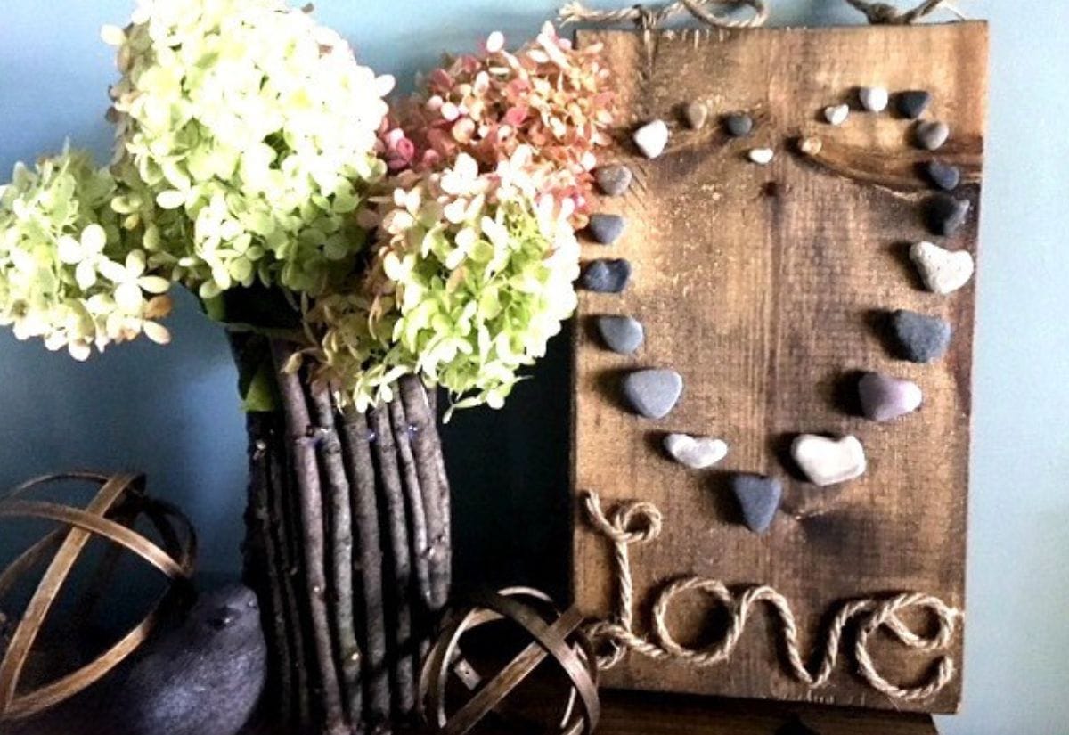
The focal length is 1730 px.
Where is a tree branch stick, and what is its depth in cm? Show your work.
Pixel: (340, 551)
Endpoints: (321, 385), (356, 724)
Size in the image = sqrt((356 - 321)^2 + (724 - 385)^2) = 341 px
Physical size ≈ 19.8 cm
Depth = focal length * physical size / size in the image = 1730 * 19.8 / 341 = 100.5 cm
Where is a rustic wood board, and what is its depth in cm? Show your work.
Pixel: (781, 338)
Endpoints: (765, 696), (797, 33)
Size in the image = sqrt((797 - 765)^2 + (696 - 33)^2) = 664 px
Physical size ≈ 39.9 cm
Depth = focal length * physical size / size in the image = 1730 * 39.9 / 664 = 104.0 cm
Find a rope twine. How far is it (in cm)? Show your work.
Pixel: (745, 605)
Endpoints: (616, 583), (953, 665)
Size in the image = sqrt((953 - 616)^2 + (665 - 583)^2) = 347 px
Physical size ≈ 21.2 cm
Depth = focal length * physical size / size in the image = 1730 * 21.2 / 347 = 105.7 cm
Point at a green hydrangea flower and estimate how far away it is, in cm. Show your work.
Pixel: (453, 288)
Endpoints: (342, 387), (551, 198)
Size in the image = sqrt((551 - 342)^2 + (387 - 198)^2) = 282 px
Physical size ≈ 14.7 cm
Depth = focal length * physical size / size in the image = 1730 * 14.7 / 282 = 90.2 cm
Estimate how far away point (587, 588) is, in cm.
107.9
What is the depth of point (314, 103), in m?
0.91
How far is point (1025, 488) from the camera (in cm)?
110.0
